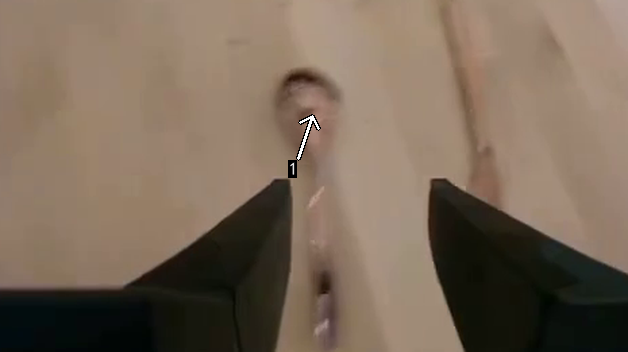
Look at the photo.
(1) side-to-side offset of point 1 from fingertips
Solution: 0.013 m left
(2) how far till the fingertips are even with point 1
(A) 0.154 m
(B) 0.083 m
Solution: (A) 0.154 m
